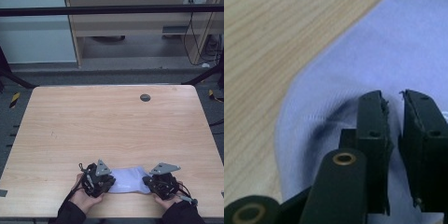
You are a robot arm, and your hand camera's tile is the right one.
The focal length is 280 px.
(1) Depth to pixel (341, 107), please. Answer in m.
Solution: ~0.096m.
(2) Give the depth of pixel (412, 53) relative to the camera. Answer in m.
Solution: ~0.116m.
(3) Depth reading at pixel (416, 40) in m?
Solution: ~0.120m.
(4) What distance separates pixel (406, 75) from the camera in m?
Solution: ~0.111m.
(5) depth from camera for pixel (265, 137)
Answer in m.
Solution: ~0.120m.
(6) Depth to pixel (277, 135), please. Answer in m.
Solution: ~0.115m.
